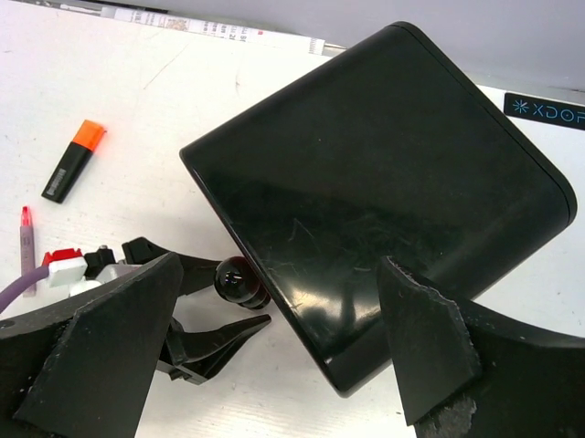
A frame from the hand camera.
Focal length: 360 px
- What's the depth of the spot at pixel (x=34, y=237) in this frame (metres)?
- About 0.406 metres
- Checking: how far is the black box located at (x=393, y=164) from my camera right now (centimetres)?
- About 22.2 centimetres
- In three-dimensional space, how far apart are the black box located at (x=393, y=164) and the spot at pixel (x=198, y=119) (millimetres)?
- About 300 millimetres
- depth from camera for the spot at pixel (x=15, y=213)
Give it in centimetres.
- About 41.4 centimetres
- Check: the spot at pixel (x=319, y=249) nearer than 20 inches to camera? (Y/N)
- Y
